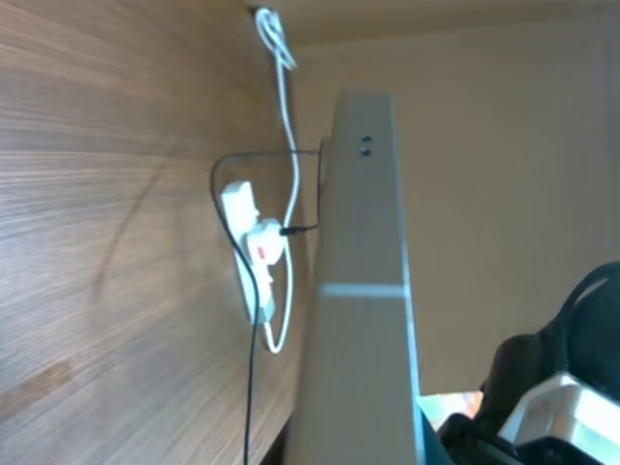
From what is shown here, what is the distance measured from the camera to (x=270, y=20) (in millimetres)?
841

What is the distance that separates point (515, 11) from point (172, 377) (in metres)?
0.872

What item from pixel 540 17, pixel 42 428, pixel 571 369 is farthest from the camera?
pixel 540 17

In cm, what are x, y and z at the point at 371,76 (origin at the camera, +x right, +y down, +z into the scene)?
(12.6, -31.5, 100.9)

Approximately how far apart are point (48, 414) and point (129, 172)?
200 mm

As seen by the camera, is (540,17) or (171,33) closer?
(171,33)

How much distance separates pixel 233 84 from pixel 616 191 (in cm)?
78.0

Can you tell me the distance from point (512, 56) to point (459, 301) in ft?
1.683

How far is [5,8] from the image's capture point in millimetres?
327

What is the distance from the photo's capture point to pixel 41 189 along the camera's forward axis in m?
0.346

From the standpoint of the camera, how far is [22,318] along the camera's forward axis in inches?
12.75

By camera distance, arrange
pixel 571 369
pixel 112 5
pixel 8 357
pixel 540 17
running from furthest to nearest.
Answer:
pixel 540 17 > pixel 112 5 > pixel 8 357 > pixel 571 369

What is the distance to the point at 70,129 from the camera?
0.378 metres

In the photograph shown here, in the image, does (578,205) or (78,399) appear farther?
(578,205)

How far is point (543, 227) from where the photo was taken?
0.998 metres

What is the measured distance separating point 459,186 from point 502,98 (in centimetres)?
19.5

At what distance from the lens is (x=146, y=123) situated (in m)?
0.480

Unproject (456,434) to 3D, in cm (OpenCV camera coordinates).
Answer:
(6.7, 9.2, 22.1)

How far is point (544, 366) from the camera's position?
0.879 feet

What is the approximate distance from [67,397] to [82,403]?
1.6 cm

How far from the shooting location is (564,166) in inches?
38.21

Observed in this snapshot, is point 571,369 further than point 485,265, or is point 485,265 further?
point 485,265

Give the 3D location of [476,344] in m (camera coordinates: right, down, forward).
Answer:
(0.366, 0.246, 1.068)
